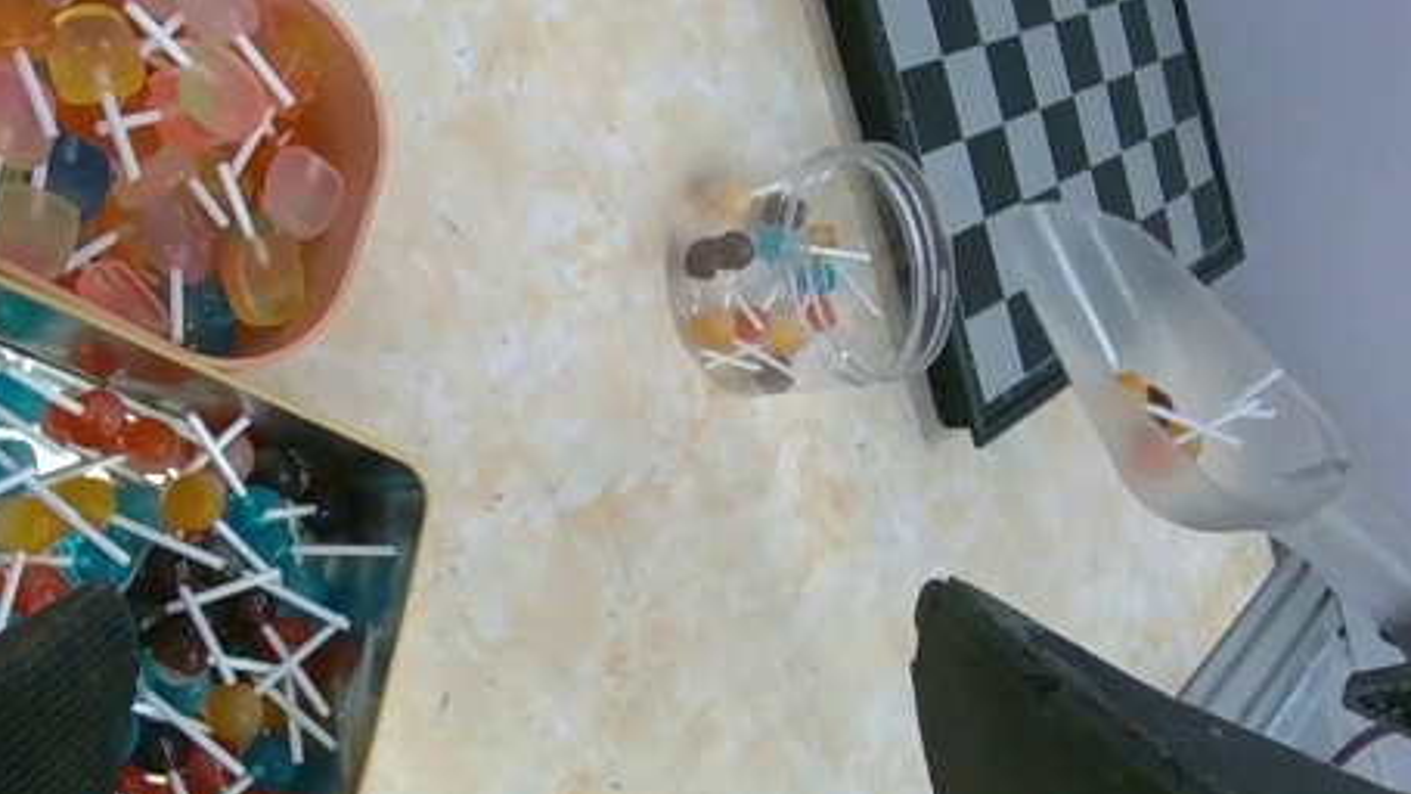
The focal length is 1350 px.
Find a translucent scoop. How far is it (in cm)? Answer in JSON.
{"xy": [1220, 435], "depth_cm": 38.7}
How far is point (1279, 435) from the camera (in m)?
0.387
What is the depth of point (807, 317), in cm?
50.0
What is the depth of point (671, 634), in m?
0.462
